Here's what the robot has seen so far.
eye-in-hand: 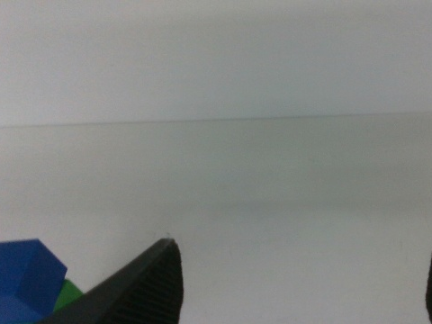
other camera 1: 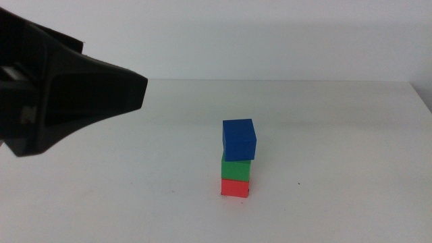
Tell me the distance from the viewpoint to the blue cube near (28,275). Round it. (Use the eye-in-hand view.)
13 inches or so.
